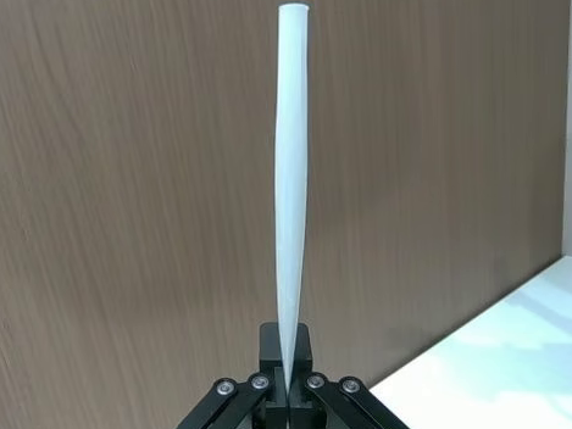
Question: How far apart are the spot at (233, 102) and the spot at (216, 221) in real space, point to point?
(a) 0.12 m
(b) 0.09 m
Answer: b

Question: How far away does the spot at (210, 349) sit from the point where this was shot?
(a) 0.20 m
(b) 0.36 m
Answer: b

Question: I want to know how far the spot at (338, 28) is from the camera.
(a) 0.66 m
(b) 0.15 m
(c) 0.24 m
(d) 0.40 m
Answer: d

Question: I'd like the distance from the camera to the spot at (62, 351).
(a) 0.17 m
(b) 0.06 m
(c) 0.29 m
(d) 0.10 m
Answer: c

